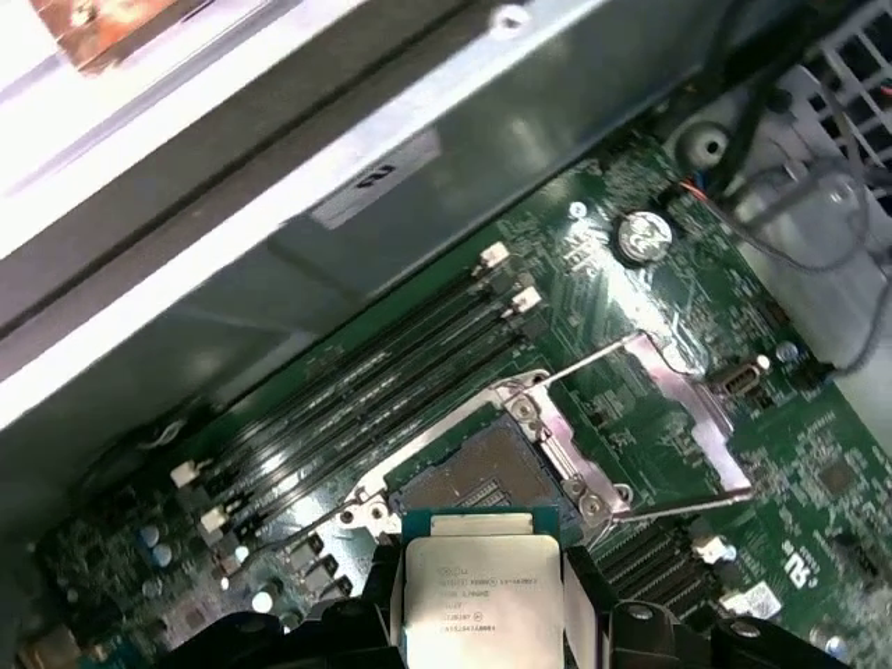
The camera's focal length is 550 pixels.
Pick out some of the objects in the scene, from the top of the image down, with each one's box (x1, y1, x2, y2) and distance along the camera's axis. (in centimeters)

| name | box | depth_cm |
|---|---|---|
| green motherboard | [38, 135, 892, 668] | 22.2 |
| black memory slot | [206, 302, 505, 496] | 22.0 |
| black memory slot | [597, 524, 666, 580] | 21.4 |
| black memory slot | [610, 542, 686, 598] | 21.2 |

